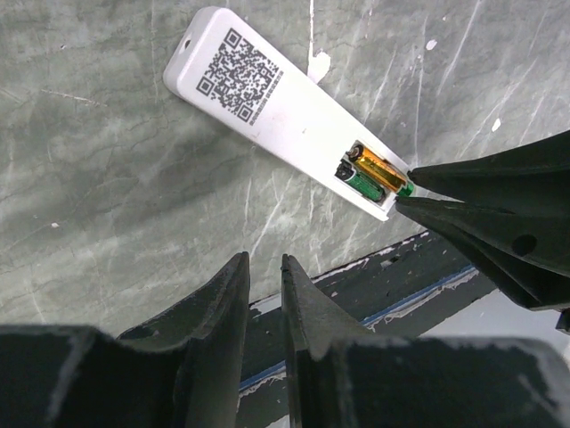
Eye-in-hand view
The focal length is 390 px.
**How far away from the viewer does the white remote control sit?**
That's 5.7 inches.

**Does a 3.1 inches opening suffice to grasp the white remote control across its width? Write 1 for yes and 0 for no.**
1

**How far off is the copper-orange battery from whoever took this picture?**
Somewhere near 7.9 inches.

